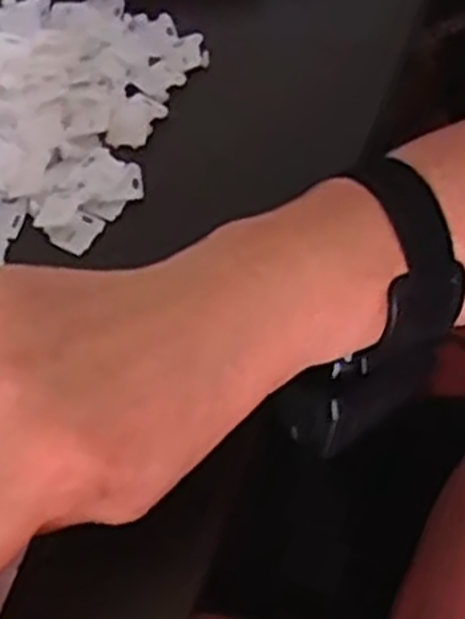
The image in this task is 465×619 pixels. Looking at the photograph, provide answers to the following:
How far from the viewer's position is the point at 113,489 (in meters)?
0.273

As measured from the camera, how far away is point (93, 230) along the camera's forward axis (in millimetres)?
414

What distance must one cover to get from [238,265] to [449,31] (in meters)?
0.817

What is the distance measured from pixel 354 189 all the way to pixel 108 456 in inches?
5.13

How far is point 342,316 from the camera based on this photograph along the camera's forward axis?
31.4 centimetres

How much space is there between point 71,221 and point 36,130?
4.6 cm

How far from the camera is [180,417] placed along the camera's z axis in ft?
0.915

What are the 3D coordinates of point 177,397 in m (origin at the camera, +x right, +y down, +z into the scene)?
(-0.016, 0.026, 0.278)

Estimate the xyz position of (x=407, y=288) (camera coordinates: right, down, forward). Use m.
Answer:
(0.060, -0.007, 0.324)

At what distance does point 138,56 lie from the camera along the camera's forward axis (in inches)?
18.14

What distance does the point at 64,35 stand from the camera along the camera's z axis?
0.459 meters

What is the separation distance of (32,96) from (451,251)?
0.209 m

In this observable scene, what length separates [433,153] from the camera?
1.141 feet

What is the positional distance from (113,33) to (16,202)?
10.0cm

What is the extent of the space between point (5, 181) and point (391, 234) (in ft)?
0.622

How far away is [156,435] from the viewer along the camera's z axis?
0.275 m

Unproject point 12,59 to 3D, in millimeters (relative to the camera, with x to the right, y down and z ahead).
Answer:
(-101, -114, 442)

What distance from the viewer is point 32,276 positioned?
0.299 m
